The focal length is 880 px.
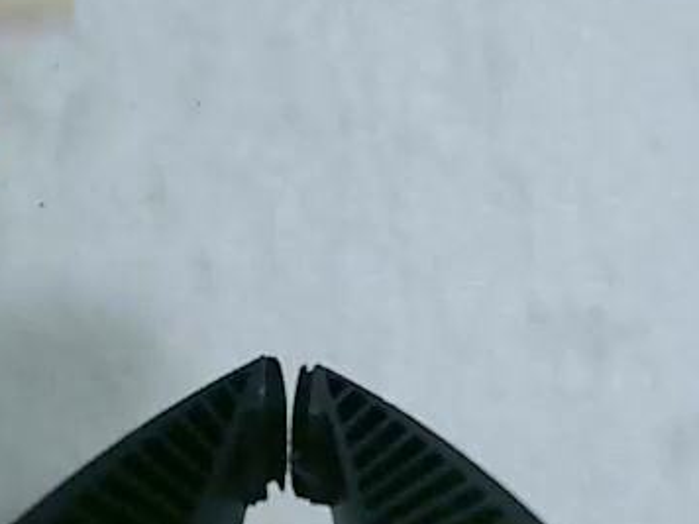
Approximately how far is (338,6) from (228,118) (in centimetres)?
3.5

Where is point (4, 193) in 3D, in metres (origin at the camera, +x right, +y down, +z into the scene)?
(-0.059, -0.012, 0.152)

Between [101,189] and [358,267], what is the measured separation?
0.050 m

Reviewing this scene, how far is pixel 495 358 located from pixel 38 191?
0.300 feet

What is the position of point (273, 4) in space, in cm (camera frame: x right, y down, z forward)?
(-1.5, -5.1, 17.5)

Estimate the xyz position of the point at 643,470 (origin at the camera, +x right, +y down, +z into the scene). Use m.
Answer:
(0.060, 0.043, 0.182)

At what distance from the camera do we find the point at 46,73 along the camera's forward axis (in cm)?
15.8

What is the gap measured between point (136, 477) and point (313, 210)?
2.92 inches

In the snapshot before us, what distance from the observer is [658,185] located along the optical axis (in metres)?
0.198

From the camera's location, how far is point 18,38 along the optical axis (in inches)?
6.21

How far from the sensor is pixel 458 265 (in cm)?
17.7

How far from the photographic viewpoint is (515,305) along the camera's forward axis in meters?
0.180

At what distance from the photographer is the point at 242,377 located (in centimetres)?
13.1

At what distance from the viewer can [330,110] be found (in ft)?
0.573

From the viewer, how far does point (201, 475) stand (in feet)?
0.355

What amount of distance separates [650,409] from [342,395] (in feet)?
0.290

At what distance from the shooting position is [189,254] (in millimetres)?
159
